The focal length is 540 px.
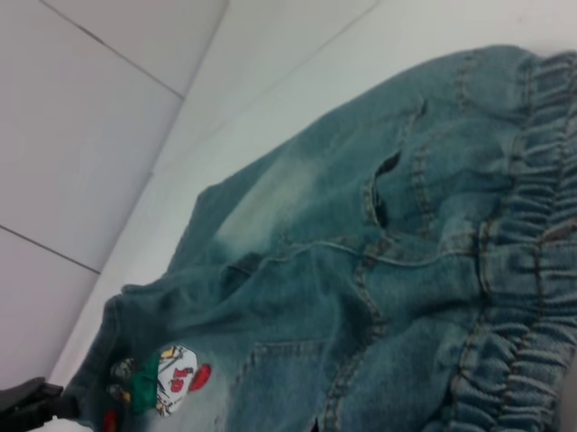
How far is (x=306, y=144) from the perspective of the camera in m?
0.50

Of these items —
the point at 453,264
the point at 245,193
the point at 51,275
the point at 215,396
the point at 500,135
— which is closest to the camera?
the point at 453,264

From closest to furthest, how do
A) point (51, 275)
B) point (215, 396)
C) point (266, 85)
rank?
point (215, 396) < point (266, 85) < point (51, 275)

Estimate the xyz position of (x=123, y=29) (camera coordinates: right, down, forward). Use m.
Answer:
(-0.319, -0.354, 1.035)

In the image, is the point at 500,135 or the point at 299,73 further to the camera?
the point at 299,73

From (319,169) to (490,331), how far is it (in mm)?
246

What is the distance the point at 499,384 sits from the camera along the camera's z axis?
22.7cm

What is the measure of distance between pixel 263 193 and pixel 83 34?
64.6 cm

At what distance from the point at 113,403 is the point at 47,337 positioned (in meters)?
0.44

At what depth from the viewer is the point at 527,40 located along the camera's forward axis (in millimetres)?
341

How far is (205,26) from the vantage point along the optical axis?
3.776ft

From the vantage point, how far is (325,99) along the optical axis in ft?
1.76

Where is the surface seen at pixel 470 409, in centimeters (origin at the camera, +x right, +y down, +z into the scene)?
(7.4, 8.1, 23.0)

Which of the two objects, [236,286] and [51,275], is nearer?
[236,286]

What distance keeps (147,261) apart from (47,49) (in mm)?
449

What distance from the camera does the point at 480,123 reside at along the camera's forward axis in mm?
323

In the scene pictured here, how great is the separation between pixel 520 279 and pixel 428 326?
0.05 meters

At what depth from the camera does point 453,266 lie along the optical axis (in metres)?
0.27

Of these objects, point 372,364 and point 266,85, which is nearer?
point 372,364

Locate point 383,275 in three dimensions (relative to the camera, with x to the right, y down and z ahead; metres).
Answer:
(0.048, 0.031, 0.293)

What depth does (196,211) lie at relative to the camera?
2.212 ft

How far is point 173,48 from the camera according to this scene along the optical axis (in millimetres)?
1099

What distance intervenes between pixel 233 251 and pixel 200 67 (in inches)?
27.95
